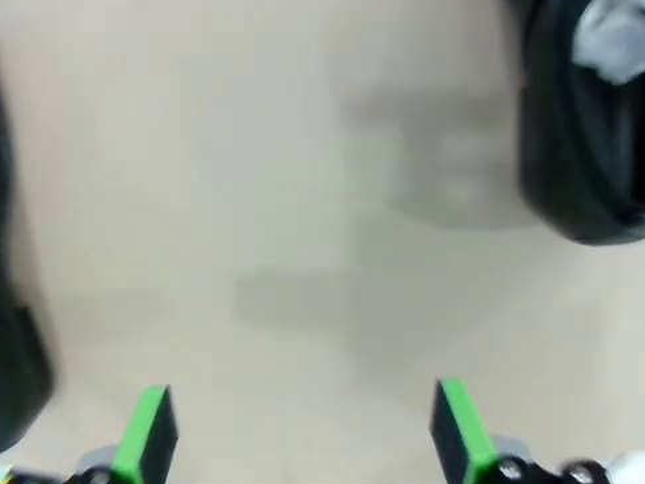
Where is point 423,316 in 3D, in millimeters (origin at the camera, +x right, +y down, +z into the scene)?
(58, 42, 271)

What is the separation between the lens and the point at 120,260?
270 mm

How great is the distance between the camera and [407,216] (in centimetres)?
26.0

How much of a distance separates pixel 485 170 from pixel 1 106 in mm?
296

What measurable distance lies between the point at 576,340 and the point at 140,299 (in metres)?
0.270

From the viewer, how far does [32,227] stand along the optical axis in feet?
0.878

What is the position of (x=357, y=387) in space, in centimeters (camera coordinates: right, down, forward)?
(2.2, 8.7, 28.2)

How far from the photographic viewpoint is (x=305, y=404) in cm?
28.5

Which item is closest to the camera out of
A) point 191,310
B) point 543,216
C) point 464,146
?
point 543,216

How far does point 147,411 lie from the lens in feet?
0.392

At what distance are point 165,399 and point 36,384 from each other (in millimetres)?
198

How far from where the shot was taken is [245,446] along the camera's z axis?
0.293 metres

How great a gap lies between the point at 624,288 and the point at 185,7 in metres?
0.310

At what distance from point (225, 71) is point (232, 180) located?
0.060m

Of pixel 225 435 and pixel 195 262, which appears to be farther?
pixel 225 435

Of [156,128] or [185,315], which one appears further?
[185,315]

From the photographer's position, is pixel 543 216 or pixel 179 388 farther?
pixel 179 388

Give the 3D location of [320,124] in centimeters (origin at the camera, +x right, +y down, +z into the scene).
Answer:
(-0.1, -6.2, 25.2)

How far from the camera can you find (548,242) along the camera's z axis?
0.855 ft

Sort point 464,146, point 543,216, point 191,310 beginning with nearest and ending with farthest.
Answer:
1. point 543,216
2. point 464,146
3. point 191,310

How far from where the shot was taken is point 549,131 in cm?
18.7

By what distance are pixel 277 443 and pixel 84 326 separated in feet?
0.477

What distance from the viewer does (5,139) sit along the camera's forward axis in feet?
0.820
